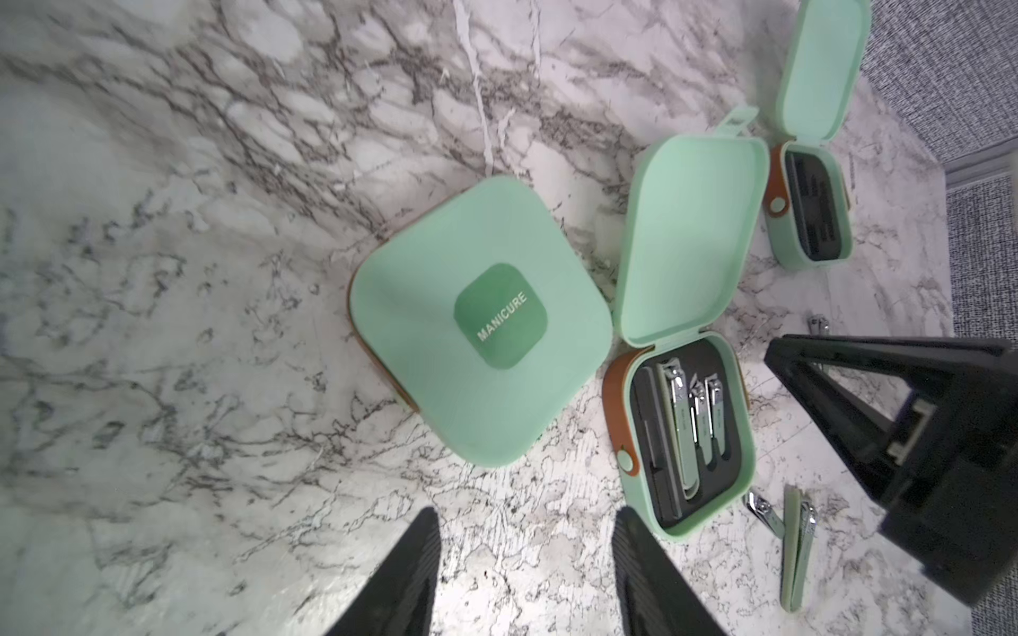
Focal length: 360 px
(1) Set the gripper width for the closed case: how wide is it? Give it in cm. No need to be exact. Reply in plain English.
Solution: That'd be about 10 cm.
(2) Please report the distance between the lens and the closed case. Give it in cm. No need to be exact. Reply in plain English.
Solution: That's 16 cm.
